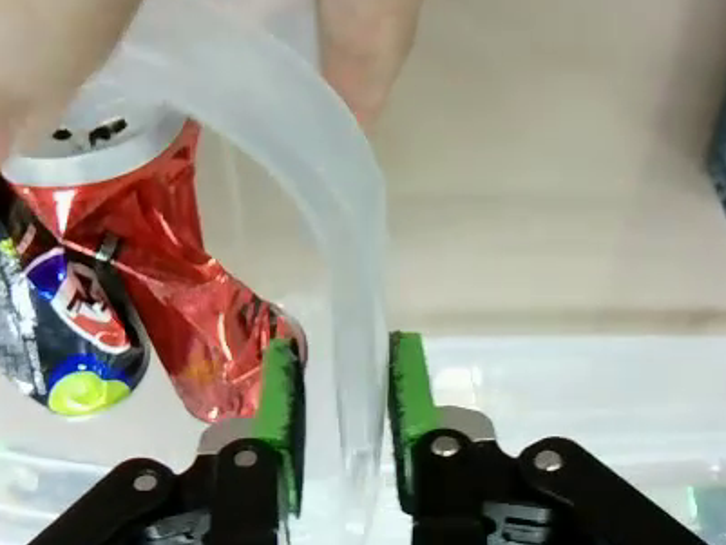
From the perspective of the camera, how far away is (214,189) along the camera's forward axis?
0.321 metres

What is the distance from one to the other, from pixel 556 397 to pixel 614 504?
0.983ft

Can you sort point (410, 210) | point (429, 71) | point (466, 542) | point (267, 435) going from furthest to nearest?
point (410, 210) → point (429, 71) → point (267, 435) → point (466, 542)

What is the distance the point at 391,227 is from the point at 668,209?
0.145 m

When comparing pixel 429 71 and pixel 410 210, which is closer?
pixel 429 71

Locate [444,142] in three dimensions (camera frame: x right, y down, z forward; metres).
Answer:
(0.038, -0.060, 0.299)

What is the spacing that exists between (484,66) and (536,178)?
0.065m

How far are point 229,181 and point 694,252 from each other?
0.826 feet

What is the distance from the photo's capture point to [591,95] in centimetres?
27.7

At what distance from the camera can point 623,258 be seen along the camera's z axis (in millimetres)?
337

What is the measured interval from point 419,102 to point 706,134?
0.143 metres

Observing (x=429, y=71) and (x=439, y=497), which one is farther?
(x=429, y=71)

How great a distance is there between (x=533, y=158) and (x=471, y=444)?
0.698 feet

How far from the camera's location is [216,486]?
0.337 ft

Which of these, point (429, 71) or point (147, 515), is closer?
point (147, 515)

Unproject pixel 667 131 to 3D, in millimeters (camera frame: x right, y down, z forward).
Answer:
(146, -65, 286)

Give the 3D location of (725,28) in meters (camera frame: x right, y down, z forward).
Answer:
(0.163, -0.106, 0.249)

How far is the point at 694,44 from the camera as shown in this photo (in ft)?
0.837

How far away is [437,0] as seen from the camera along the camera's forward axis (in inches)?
9.99

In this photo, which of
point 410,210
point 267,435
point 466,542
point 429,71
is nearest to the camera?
point 466,542

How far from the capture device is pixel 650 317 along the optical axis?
0.365 m

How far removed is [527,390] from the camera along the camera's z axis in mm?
384

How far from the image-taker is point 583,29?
0.257 meters
